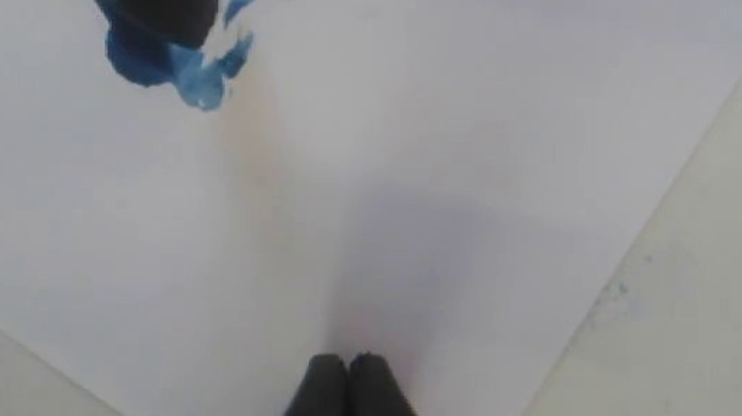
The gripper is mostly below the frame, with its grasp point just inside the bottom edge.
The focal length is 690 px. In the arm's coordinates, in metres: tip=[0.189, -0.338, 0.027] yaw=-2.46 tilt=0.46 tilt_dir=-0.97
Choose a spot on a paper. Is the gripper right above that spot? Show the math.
Paper: at (449, 134)
Going straight down, the gripper lands at: (343, 397)
Gap right in the picture ≈ 0.021 m
Gap up in the picture ≈ 0.051 m
Picture right, in the arm's axes = (cos(yaw), sin(yaw)) = (cos(-2.46), sin(-2.46)) = (-0.777, -0.630)
Picture up, in the arm's axes = (-sin(yaw), cos(yaw)) = (0.630, -0.777)
Move = gap right * picture right + gap up * picture up = 0.021 * (-0.777, -0.630) + 0.051 * (0.630, -0.777) = (0.016, -0.053) m
Goal = tip + move = (0.189, -0.338) + (0.016, -0.053) = (0.205, -0.391) m
Length of the move = sqrt(0.016^2 + (-0.053)^2) = 0.055 m
Lined up (within 0.02 m)? 0.055 >= 0.02, so no
